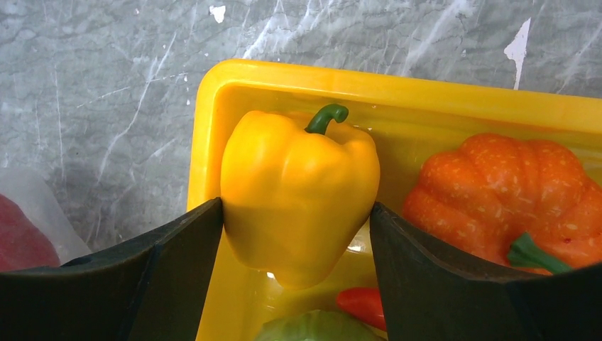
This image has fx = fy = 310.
**Question:** Do I correct left or right to get aligned with the yellow plastic tray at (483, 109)?
**Answer:** Right

**Question:** Estimate the straight-line distance from the gripper tips to the yellow pepper.
**Answer:** 34 mm

**Question:** How far past the fingertips, in the pointing direction, is the yellow plastic tray?
**Answer:** 8 mm

